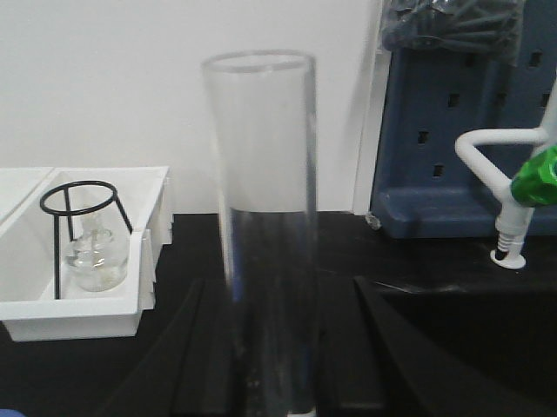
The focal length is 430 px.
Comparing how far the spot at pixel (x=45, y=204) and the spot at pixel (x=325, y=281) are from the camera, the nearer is the spot at pixel (x=325, y=281).
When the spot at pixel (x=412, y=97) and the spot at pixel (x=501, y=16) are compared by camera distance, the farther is the spot at pixel (x=412, y=97).
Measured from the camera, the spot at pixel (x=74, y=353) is 455 mm away.
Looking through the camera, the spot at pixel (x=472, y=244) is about 630 mm away.
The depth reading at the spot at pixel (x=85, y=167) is 663 mm.
